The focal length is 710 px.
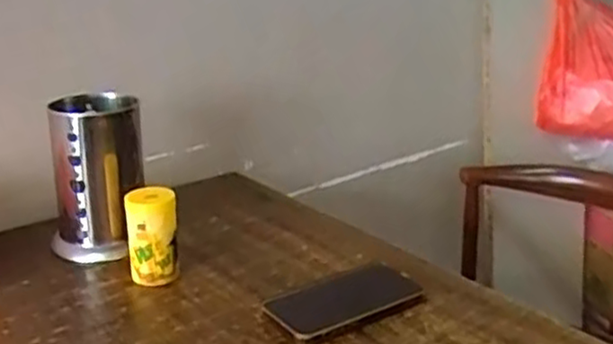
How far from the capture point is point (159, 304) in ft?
2.13

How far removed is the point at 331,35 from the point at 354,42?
7.4cm

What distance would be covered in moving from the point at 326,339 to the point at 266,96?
54.1 cm

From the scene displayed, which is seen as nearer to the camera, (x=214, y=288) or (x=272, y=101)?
(x=214, y=288)

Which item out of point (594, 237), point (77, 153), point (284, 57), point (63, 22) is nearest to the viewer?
point (63, 22)

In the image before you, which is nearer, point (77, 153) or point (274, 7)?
point (77, 153)

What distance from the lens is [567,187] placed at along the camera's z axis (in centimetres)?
111.0

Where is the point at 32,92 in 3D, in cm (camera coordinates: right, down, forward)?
(-31.3, -9.2, 79.7)

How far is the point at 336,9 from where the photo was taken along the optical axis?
1.07 meters

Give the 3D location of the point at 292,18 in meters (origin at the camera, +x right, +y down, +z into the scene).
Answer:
(-0.020, -0.217, 0.995)

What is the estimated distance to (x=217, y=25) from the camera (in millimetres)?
850

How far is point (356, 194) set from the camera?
3.890 ft

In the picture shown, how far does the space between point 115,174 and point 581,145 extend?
0.99m

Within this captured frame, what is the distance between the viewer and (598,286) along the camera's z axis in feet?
5.34

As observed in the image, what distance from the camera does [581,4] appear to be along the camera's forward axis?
132.5 centimetres

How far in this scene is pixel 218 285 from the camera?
678mm

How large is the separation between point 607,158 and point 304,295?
39.05 inches

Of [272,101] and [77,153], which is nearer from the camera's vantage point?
[77,153]

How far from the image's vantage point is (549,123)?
4.457ft

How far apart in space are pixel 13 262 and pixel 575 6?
3.501 feet

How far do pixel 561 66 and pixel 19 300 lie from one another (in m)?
1.04

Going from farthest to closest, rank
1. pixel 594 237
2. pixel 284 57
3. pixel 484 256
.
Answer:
pixel 594 237, pixel 484 256, pixel 284 57

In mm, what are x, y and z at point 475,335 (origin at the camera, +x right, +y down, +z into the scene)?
(143, 138, 615)
